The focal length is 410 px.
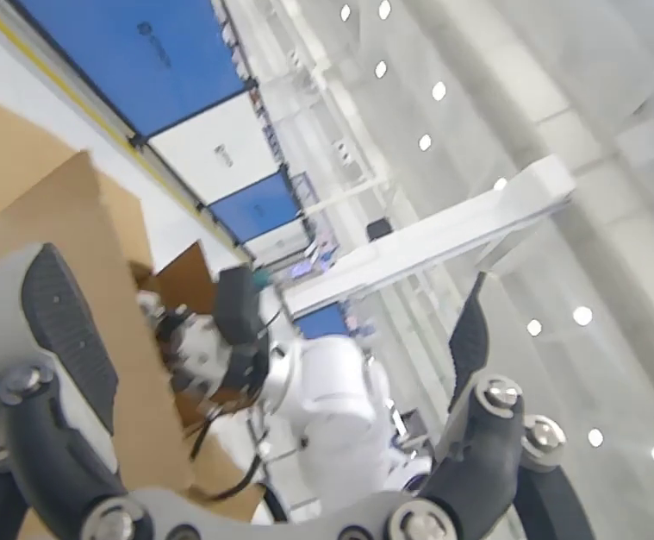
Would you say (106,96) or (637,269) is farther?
(637,269)

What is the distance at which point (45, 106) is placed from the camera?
1.96m

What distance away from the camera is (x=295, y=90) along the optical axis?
6.79 meters

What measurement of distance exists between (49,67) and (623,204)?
17.837 ft

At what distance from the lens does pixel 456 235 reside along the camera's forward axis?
576.5 centimetres

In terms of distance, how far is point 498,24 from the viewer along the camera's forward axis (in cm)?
502.5

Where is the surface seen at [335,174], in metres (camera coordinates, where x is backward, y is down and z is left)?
(-6.727, -1.549, -0.140)

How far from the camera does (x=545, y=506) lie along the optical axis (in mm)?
82

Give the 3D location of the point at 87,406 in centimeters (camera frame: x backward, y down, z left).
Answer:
(-8.3, 3.0, 5.1)

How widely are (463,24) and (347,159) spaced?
2450 millimetres

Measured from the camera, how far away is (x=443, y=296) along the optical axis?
23.721ft

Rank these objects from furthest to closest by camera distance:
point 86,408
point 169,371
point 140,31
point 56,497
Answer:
point 140,31
point 169,371
point 86,408
point 56,497

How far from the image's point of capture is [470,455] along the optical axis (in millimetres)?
77

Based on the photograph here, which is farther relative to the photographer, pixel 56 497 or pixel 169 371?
pixel 169 371

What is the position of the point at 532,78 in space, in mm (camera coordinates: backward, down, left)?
(-4904, -2195, -2350)

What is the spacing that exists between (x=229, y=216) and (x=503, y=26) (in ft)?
13.03

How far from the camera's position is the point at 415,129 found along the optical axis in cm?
661.8

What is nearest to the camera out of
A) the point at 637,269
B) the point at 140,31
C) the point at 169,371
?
the point at 169,371

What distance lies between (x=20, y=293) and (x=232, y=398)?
33.9 centimetres

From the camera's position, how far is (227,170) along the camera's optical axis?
392.8 cm

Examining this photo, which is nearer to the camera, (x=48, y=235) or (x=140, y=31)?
(x=48, y=235)

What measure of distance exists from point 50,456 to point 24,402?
0.01 meters
